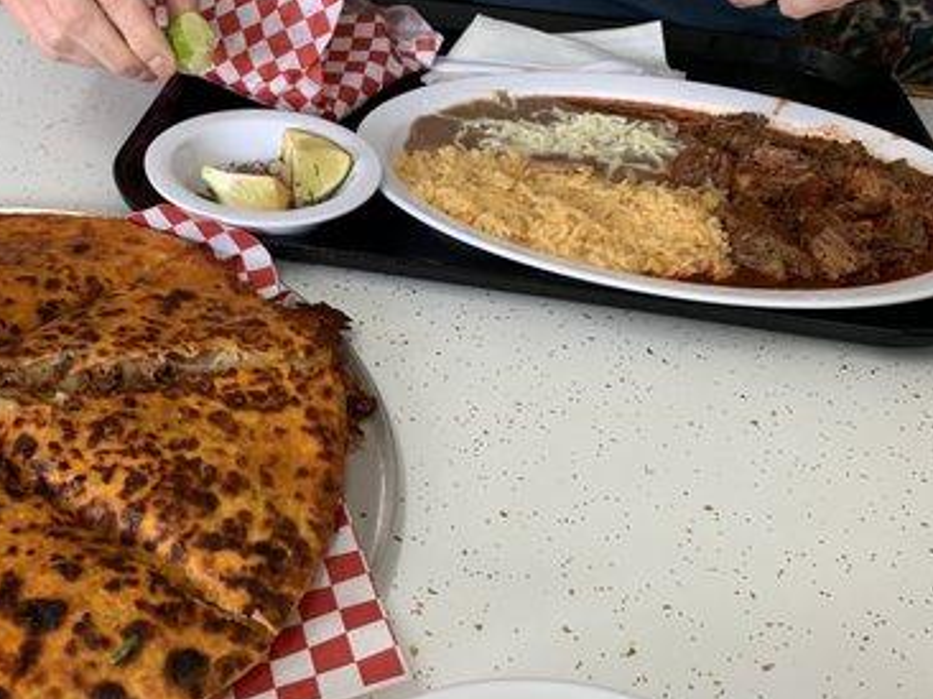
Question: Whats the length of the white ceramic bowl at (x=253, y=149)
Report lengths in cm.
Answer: 12.4 cm.

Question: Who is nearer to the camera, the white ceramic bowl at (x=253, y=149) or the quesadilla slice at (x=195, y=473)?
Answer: The quesadilla slice.

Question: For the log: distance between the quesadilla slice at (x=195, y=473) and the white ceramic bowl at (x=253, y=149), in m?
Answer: 0.289 m.

